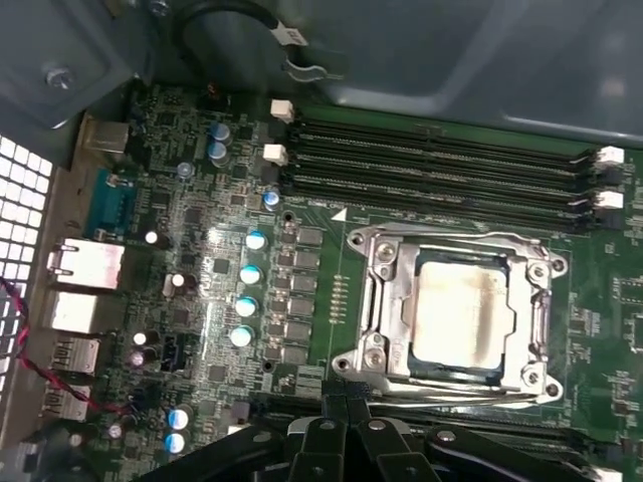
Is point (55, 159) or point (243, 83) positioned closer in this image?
point (55, 159)

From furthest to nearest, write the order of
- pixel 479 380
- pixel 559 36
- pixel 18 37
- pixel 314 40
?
1. pixel 479 380
2. pixel 314 40
3. pixel 559 36
4. pixel 18 37

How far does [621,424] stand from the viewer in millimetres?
179

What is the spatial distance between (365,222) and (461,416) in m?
0.10

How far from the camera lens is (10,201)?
127 mm

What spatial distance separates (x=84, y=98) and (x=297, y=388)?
13.9 cm

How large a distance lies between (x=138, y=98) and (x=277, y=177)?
0.276 ft

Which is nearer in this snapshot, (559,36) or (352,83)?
(559,36)

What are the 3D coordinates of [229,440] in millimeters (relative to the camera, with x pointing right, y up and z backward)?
(-23, -49, -100)

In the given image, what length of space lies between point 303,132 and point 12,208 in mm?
117

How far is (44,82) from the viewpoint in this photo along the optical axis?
4.56 inches

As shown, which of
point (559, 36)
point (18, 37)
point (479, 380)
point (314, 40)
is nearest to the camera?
point (18, 37)

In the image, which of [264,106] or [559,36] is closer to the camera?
[559,36]

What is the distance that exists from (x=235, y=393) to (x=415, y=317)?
0.09 m

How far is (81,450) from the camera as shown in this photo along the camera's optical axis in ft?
0.55

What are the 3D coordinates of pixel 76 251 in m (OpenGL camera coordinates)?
(-0.093, -0.002, -0.149)

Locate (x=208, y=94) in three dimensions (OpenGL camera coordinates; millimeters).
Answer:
(-53, 70, -184)

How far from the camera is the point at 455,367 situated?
17.3cm

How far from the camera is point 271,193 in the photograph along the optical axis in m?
0.18

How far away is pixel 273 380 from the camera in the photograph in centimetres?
17.5

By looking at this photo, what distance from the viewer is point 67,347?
0.16m

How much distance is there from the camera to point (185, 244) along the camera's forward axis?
0.18 metres

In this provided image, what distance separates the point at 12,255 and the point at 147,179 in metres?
0.07
